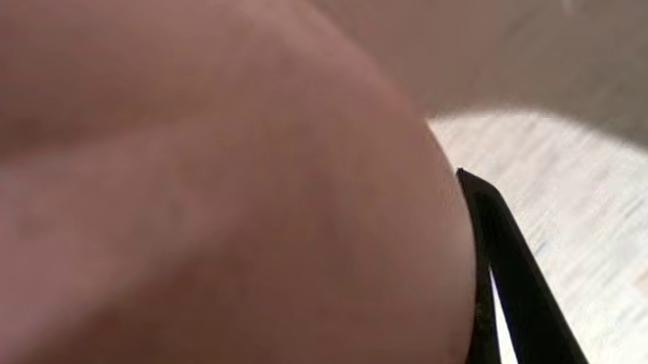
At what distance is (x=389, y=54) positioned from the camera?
0.599 ft

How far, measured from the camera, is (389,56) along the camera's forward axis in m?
0.183

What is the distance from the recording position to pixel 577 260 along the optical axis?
0.173 m

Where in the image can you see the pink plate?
(100, 209)

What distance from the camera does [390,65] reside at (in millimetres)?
184
